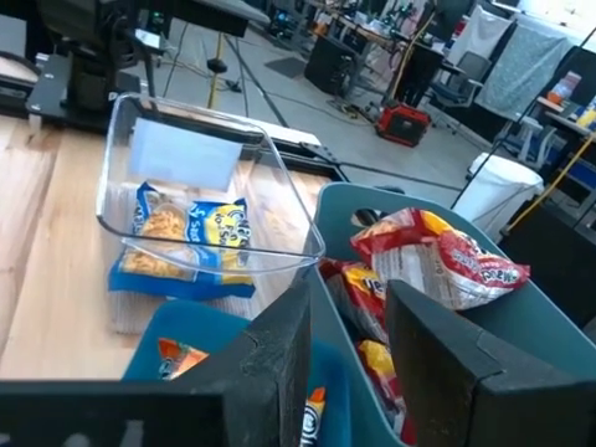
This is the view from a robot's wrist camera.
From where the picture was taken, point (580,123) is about 89.3 in away.
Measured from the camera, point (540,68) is 181.5 in away.
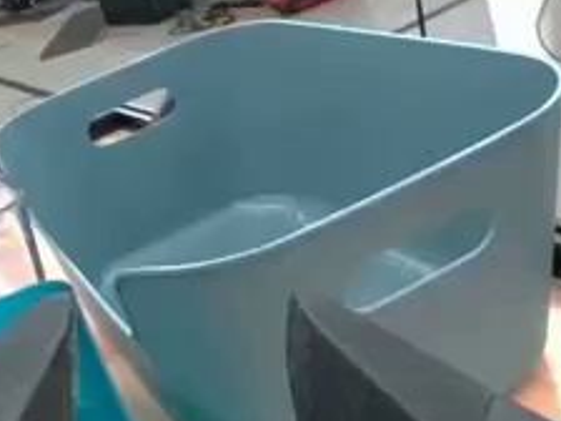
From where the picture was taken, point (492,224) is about 11.9 in away.
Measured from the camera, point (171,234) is 20.3 in away.
